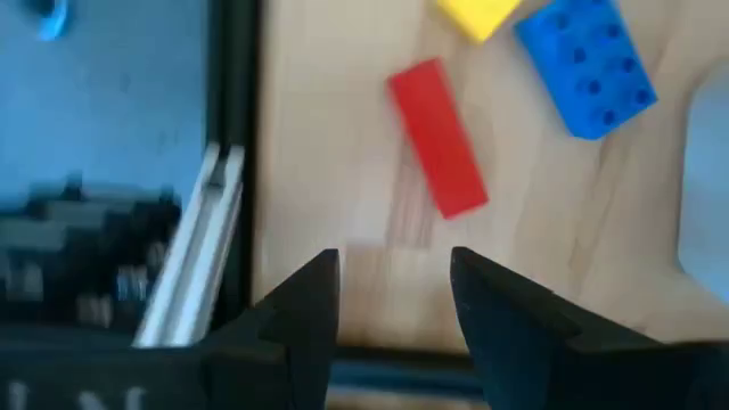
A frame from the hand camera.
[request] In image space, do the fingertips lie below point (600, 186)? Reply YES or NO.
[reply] YES.
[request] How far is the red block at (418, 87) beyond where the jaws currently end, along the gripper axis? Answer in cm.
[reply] About 8.6 cm, forward only.
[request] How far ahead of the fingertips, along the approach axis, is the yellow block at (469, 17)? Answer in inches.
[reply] Roughly 3.2 in.
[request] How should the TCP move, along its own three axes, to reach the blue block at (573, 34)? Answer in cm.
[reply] The TCP reaches the blue block at (573, 34) after a tool-frame translation of 8.2 cm to the right, 6.8 cm up and 7.9 cm forward.
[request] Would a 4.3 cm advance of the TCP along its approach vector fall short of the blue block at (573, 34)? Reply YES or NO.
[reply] YES.
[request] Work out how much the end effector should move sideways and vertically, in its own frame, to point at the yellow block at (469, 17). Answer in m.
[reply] Move the gripper 0.036 m to the right and 0.075 m up.
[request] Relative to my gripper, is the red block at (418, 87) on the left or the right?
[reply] Looks like right.
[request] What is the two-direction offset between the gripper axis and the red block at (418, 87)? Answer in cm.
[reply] In the gripper's frame, pointing the fingers straight at the red block at (418, 87) calls for a shift of 1.6 cm to the right and 4.6 cm up.
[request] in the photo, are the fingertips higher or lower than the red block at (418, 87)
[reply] In the photo, the fingertips appear lower than the red block at (418, 87).
